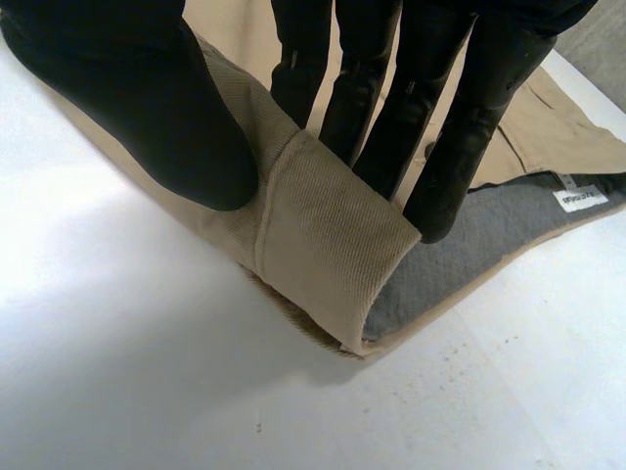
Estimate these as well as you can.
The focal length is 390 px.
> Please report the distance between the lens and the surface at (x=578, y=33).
Close to 21.9 inches.
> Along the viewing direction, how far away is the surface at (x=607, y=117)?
I'd say 19.6 inches.
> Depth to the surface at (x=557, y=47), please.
That's 22.8 inches.
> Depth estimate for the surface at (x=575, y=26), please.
The depth is 22.0 inches.
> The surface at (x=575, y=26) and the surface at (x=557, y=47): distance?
I get 1.2 inches.
